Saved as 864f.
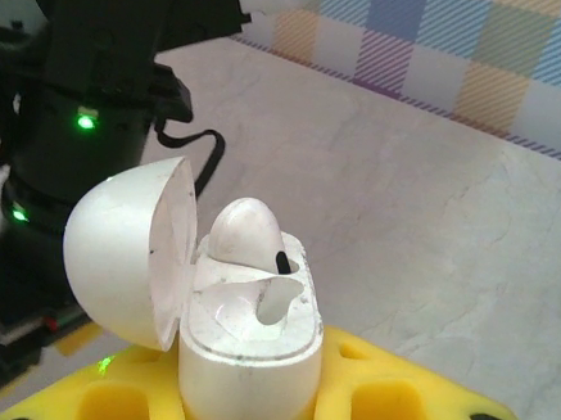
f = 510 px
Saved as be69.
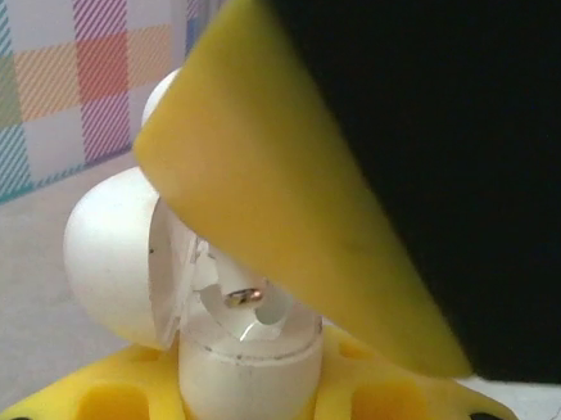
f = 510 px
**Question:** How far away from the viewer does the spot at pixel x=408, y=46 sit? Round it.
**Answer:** 3 centimeters.

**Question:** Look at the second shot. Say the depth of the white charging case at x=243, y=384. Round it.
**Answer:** 6 centimeters.

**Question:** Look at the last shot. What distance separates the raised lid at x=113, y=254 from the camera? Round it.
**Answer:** 6 centimeters.

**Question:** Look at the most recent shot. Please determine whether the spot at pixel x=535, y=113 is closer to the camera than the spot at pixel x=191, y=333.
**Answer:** Yep.

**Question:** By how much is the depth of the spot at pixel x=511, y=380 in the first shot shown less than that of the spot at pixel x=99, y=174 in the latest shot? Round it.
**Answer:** 26 centimeters.

